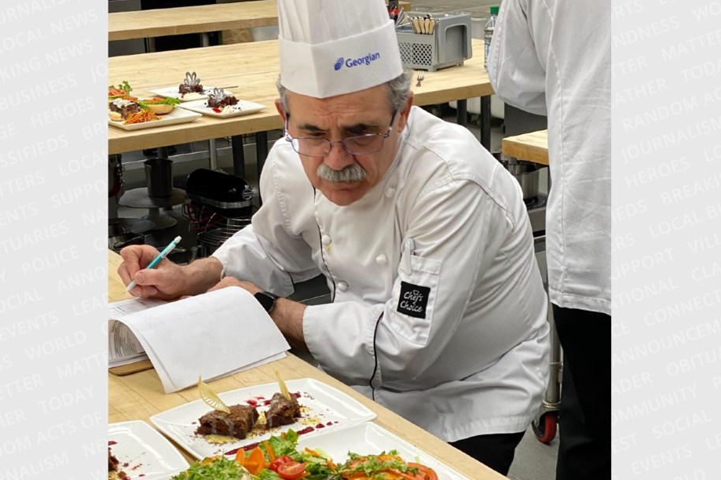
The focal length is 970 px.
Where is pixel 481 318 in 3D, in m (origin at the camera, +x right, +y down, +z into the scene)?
(0.25, 0.16, 2.00)

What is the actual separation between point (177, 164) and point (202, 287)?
16.8 ft

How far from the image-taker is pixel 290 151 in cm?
218

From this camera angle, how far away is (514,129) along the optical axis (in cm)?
490

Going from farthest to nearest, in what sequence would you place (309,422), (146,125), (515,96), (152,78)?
(152,78) → (146,125) → (515,96) → (309,422)

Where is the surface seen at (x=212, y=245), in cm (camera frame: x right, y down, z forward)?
(-69, 3, 449)

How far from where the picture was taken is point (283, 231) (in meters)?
2.29

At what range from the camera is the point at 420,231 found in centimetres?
188

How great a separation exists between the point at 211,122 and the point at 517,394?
6.54ft

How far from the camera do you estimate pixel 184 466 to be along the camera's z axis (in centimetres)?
142

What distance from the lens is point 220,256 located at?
227cm

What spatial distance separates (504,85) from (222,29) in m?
4.12

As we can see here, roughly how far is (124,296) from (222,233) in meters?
2.39

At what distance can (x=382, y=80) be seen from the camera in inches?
73.8

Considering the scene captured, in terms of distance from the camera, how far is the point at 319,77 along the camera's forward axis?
1.83 m

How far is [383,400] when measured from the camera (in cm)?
200

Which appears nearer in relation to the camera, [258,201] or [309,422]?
[309,422]

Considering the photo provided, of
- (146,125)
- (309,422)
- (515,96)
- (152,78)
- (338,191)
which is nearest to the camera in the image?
(309,422)

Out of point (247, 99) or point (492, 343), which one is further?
point (247, 99)

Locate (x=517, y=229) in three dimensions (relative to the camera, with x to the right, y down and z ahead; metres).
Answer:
(0.33, -0.02, 2.03)

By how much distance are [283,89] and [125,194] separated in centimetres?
446

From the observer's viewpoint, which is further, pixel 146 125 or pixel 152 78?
pixel 152 78

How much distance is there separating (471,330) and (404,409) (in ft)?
0.71
